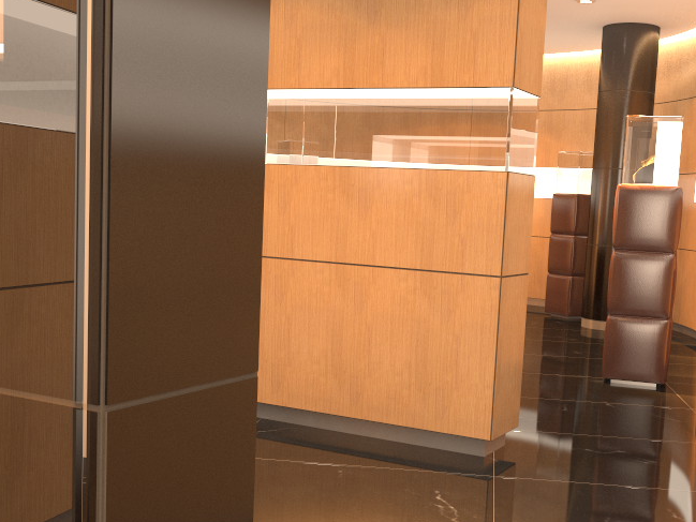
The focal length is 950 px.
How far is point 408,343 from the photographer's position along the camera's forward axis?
4932 millimetres

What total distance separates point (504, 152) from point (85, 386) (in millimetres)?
3476

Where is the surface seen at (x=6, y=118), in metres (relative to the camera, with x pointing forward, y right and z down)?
(1.26, -0.43, -0.18)

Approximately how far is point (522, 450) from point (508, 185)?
141 cm

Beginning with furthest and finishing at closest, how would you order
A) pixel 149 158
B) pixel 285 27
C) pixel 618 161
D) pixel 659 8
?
pixel 618 161
pixel 659 8
pixel 285 27
pixel 149 158

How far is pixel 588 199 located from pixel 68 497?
10.4 metres

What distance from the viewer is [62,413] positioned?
1.39 m

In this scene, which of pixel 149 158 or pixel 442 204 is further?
pixel 442 204

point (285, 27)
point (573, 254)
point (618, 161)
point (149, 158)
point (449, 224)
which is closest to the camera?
point (149, 158)

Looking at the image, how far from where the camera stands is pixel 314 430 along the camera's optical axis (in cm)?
523

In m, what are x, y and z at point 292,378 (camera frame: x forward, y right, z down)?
(5.30, -0.31, 0.66)

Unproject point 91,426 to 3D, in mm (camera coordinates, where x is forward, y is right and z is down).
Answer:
(1451, -387, 250)

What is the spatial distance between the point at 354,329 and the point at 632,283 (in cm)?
279

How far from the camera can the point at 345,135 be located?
508 cm

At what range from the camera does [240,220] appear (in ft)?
5.60

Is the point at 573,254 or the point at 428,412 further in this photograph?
the point at 573,254

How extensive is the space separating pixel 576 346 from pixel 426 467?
15.6ft

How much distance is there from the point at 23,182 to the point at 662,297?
6.24 metres

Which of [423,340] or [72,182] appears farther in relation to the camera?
[423,340]

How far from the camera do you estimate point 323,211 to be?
5.16 m

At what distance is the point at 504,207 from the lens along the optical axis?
4645 mm

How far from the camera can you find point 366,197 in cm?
503

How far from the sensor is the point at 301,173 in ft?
17.1
